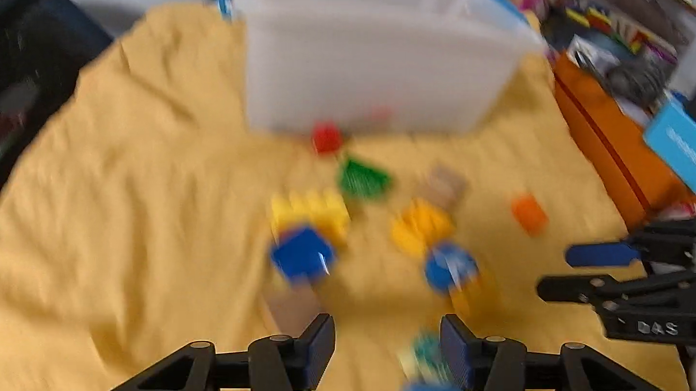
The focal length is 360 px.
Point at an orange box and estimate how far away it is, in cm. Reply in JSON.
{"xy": [615, 149], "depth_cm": 38.7}
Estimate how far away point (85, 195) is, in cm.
20.7
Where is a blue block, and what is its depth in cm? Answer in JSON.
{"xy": [303, 258], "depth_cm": 22.3}
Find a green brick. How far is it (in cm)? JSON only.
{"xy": [363, 178], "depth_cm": 27.2}
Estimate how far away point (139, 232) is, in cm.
20.6
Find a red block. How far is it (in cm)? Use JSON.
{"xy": [327, 138], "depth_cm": 29.1}
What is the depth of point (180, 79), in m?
0.310
